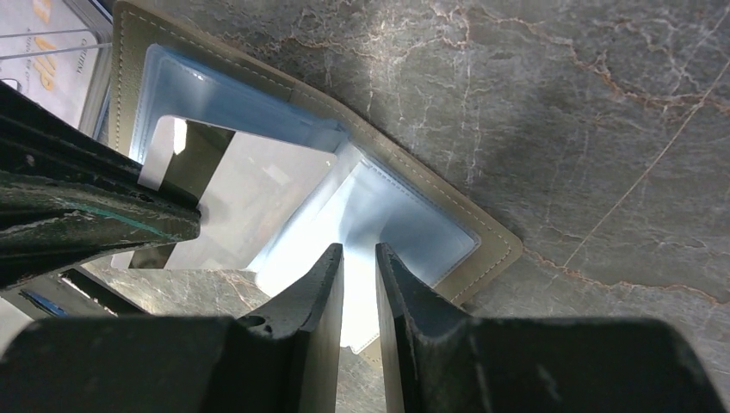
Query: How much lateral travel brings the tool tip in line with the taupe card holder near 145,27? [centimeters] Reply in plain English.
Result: The left-right offset of the taupe card holder near 145,27 with respect to the end effector is 6.7 centimeters to the left.
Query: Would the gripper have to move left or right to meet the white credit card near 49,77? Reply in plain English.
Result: To grasp the white credit card near 49,77, the jaws have to slide left.
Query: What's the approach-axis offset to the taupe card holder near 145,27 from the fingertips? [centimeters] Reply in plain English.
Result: For the fingertips to be even with the taupe card holder near 145,27, the arm must advance 3.5 centimeters.
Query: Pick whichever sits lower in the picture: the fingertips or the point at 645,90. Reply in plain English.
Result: In the picture, the fingertips appear lower than the point at 645,90.
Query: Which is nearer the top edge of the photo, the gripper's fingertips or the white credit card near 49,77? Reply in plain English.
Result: The white credit card near 49,77 is nearer the top of the photo than the gripper's fingertips.
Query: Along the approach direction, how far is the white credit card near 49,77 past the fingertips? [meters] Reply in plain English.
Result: The forward distance from the fingertips along the tool axis to the white credit card near 49,77 is 0.076 meters.
